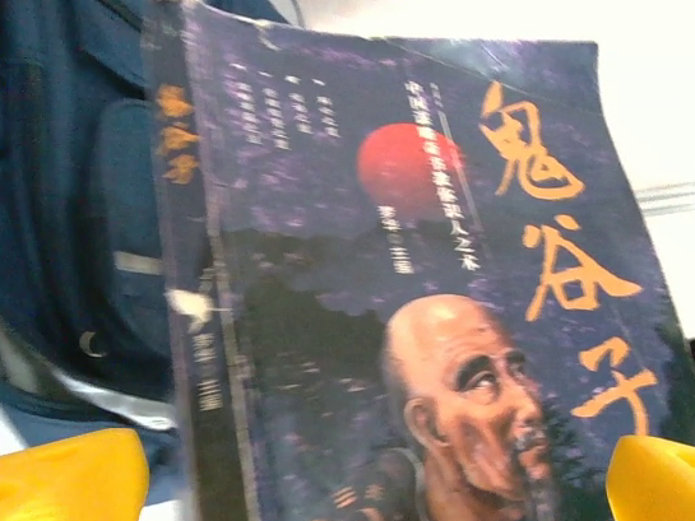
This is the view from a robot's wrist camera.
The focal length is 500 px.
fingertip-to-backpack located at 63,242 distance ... 22cm
